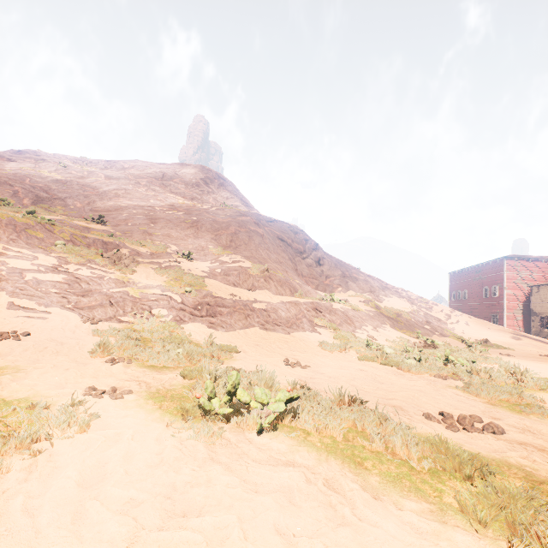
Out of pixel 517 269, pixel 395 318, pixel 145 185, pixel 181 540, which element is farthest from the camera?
pixel 517 269

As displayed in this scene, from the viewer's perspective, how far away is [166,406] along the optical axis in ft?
10.5

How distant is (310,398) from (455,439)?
166cm

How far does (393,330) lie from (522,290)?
33.5m

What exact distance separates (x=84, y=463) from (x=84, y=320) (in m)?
5.89

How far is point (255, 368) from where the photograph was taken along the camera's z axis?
5.51 meters

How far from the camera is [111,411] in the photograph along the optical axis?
2.92 metres

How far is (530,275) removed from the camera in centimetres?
3641

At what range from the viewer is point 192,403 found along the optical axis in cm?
322

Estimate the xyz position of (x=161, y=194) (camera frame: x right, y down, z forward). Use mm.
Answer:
(-10948, -7701, 26641)

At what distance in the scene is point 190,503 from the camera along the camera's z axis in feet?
5.70

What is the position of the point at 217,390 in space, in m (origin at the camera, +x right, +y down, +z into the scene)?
(-0.71, 1.46, 3.45)

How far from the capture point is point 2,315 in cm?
614

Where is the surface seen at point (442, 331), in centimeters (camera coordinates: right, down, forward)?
(1245, 428, 2028)

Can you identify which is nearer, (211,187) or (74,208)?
(74,208)

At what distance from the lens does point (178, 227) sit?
715 inches

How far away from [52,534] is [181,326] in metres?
6.70

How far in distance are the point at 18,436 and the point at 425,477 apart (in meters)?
3.31

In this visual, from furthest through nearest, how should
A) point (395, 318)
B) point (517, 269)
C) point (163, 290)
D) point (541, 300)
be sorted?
point (517, 269) > point (541, 300) > point (395, 318) > point (163, 290)

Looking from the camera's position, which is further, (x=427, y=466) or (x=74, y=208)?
(x=74, y=208)

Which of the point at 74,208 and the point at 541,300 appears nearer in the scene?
the point at 74,208

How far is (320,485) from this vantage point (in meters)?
2.03

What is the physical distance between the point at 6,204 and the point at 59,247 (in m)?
9.21
